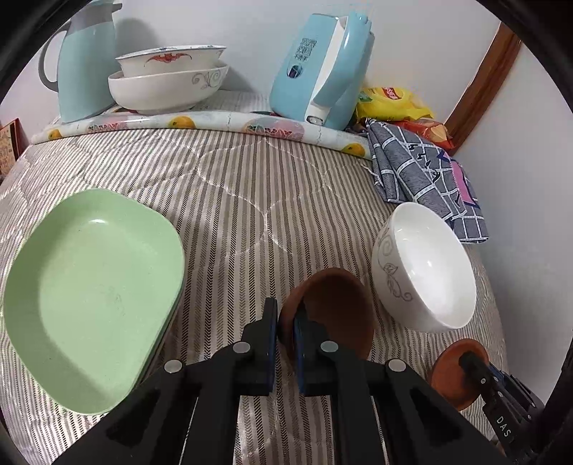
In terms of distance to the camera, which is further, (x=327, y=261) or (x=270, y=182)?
(x=270, y=182)

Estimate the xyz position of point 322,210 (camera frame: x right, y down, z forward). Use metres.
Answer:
(0.041, -0.039, 0.224)

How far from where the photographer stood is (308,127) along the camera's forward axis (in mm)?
265

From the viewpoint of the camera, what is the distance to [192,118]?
0.228 m

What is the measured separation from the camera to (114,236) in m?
0.131

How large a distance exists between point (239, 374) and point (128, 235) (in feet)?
0.428

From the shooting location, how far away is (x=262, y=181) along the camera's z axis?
0.734 ft

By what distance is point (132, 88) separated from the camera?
16.9 cm

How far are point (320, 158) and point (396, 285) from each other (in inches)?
8.16

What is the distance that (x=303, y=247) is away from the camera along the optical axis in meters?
0.192

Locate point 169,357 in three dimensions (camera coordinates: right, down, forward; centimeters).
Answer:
(-7.4, 7.1, 11.7)

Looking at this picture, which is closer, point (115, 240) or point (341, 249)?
point (115, 240)

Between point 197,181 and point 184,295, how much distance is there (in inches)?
4.61

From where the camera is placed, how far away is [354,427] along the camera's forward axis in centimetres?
4.0

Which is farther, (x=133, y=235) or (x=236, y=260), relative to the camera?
(x=236, y=260)

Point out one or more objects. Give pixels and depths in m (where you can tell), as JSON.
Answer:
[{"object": "white bowl", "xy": [426, 268], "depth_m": 0.196}, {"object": "blue thermos jug", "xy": [86, 68]}, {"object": "small brown dish", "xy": [336, 303], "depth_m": 0.133}, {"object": "blue kettle", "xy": [318, 71], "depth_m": 0.230}]

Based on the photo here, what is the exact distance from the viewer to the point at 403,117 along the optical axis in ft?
1.055

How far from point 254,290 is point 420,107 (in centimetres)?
44.6
